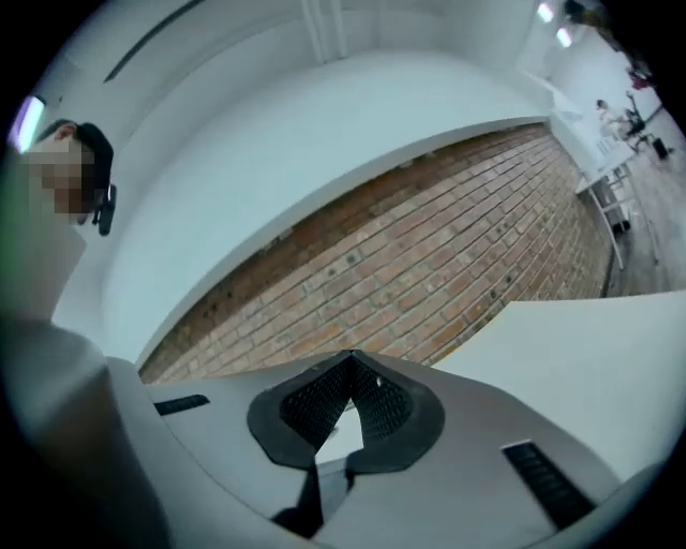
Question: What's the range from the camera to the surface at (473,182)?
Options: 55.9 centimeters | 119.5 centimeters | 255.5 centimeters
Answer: 55.9 centimeters

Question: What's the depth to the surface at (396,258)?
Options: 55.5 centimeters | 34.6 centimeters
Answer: 55.5 centimeters

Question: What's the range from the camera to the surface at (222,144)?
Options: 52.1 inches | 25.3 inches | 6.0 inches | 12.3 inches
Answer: 25.3 inches

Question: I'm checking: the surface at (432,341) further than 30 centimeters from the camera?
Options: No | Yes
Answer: Yes

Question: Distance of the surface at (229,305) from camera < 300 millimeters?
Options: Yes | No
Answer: No

